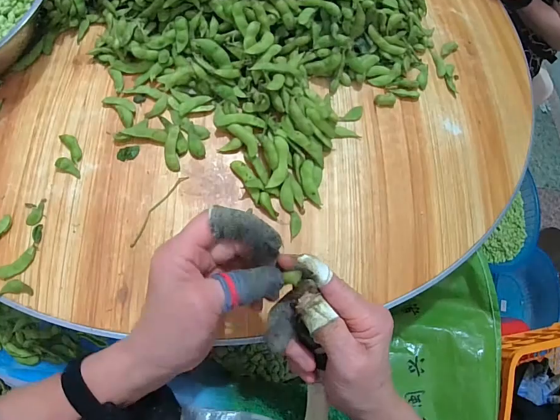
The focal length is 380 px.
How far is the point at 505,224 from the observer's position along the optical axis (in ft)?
2.845

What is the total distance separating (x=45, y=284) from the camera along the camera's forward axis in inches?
12.15

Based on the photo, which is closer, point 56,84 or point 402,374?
point 56,84

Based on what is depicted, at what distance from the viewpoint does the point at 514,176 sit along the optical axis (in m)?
0.455

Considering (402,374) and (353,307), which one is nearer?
(353,307)

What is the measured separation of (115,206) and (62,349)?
23.1 cm

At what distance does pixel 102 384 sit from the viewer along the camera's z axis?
0.725 feet

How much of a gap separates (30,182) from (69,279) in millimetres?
118

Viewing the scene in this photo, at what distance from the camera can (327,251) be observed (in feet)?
1.225

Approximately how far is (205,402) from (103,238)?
0.189 metres

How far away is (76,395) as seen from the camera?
0.719 ft

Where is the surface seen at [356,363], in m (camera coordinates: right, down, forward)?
(0.056, 0.103, 0.245)

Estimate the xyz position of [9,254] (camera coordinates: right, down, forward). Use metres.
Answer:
(-0.267, 0.038, 0.307)

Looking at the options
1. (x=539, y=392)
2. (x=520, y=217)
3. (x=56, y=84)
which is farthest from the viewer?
(x=520, y=217)

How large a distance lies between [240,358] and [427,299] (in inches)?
11.67

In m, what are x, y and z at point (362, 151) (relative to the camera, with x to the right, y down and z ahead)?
(0.093, -0.066, 0.415)

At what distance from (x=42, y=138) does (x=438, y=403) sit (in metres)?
0.621

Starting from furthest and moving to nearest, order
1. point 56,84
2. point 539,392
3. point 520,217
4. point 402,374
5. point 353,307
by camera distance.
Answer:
point 520,217 → point 539,392 → point 402,374 → point 56,84 → point 353,307

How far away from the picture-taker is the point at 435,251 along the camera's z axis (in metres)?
0.399

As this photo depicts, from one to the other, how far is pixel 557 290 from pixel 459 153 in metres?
0.985

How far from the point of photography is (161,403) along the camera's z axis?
0.281 metres

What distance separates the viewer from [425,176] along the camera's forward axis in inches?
16.74
